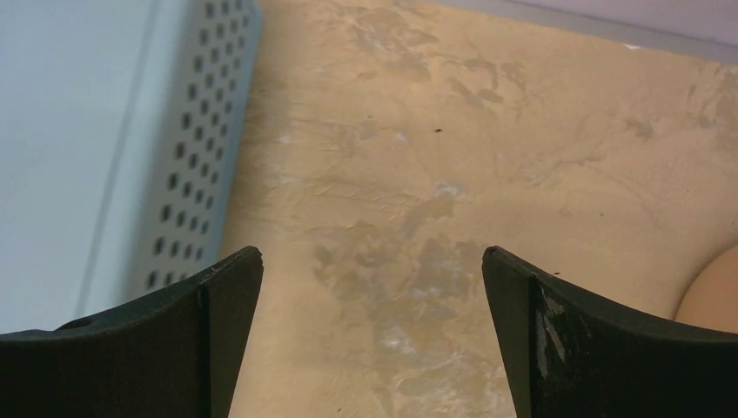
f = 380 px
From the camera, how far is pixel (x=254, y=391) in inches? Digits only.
8.5
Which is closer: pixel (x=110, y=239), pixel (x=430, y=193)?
pixel (x=110, y=239)
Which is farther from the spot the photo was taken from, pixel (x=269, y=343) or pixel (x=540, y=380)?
pixel (x=269, y=343)
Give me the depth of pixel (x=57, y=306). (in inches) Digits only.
5.3
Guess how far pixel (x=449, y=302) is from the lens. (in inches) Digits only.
9.4
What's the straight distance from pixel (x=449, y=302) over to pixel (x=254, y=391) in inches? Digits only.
5.0
